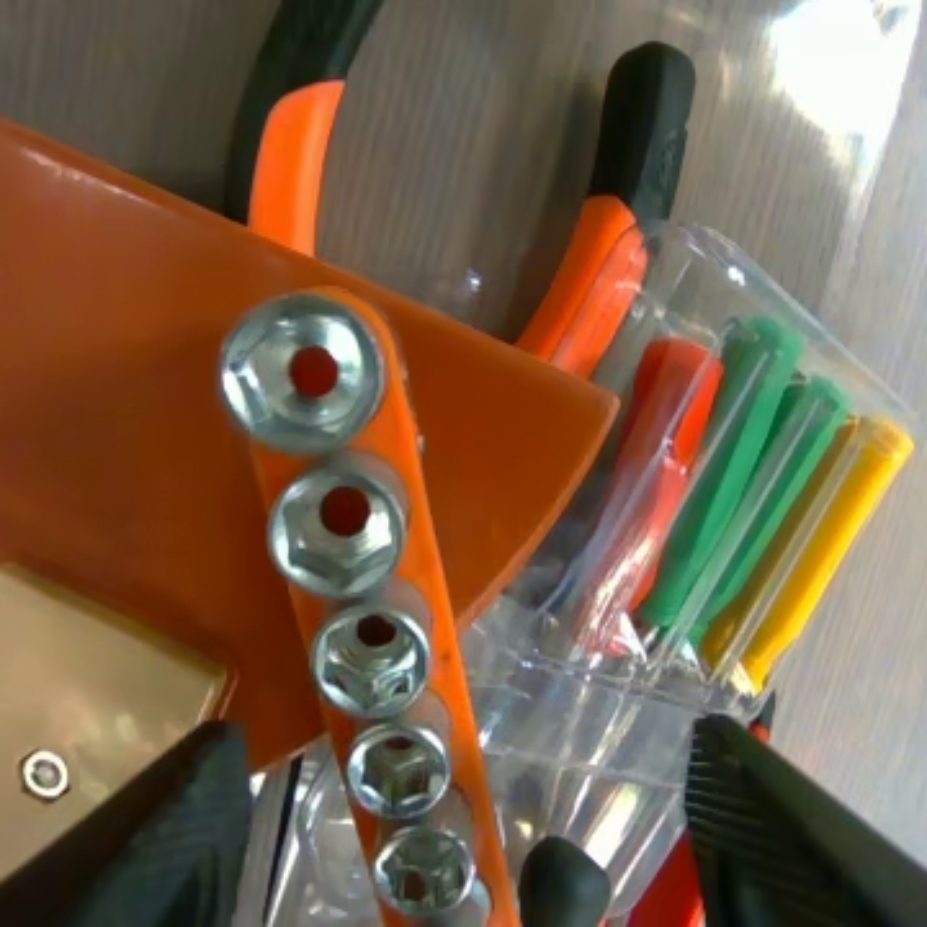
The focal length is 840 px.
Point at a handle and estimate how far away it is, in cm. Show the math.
Position in the image: (269, 184)
Edges: (243, 99), (330, 123)
Span in pixels = √((330 − 243)² + (123 − 99)²) = 90 px
Physical span ≈ 1.2 cm
Depth = focal length × physical span ÷ span in pixels = 840 × 1.2 ÷ 90 = 11.2 cm
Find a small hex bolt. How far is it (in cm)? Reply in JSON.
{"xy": [45, 773], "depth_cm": 10.9}
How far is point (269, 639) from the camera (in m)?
0.110
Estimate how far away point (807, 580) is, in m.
0.142
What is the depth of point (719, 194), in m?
0.155
